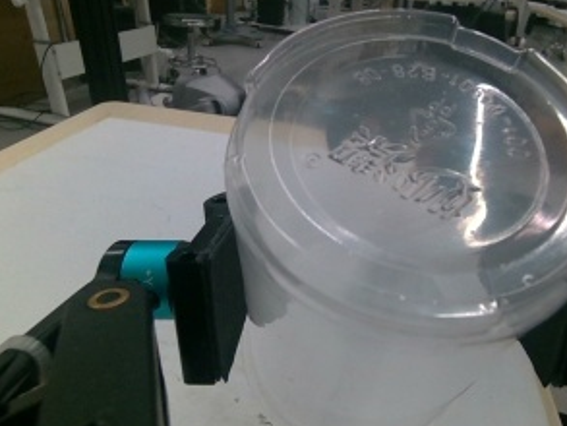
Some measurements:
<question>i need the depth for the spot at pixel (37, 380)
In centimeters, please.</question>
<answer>The depth is 6.7 centimeters.</answer>
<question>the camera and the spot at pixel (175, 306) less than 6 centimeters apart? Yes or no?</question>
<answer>No.</answer>
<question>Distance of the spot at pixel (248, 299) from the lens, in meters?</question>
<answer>0.093 meters or so.</answer>
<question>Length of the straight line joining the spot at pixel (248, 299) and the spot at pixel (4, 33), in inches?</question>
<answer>About 107.9 inches apart.</answer>
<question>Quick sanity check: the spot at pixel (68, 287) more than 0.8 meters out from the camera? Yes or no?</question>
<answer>No.</answer>
